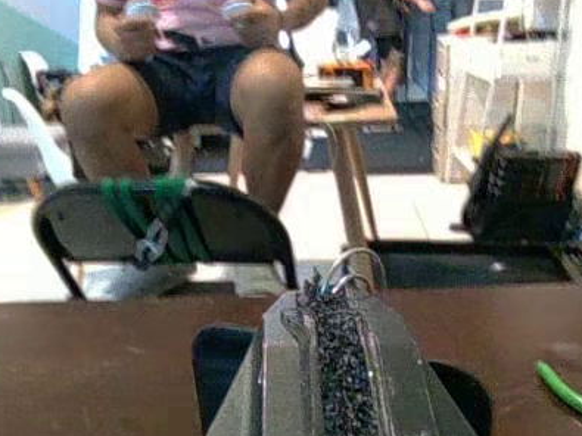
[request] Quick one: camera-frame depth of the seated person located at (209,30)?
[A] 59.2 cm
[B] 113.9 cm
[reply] [B] 113.9 cm
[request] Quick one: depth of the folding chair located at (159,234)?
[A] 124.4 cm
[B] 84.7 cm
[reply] [B] 84.7 cm
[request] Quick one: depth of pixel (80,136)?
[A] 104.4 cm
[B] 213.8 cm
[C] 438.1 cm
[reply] [A] 104.4 cm
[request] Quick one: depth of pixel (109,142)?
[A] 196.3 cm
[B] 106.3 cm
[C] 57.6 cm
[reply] [B] 106.3 cm
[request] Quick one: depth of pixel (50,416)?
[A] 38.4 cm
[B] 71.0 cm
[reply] [A] 38.4 cm
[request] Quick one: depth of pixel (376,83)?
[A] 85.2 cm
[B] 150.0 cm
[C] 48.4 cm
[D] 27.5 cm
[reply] [B] 150.0 cm
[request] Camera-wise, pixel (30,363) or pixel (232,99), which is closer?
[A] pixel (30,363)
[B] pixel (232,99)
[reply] [A] pixel (30,363)
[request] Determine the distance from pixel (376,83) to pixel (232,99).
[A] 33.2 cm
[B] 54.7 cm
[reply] [B] 54.7 cm
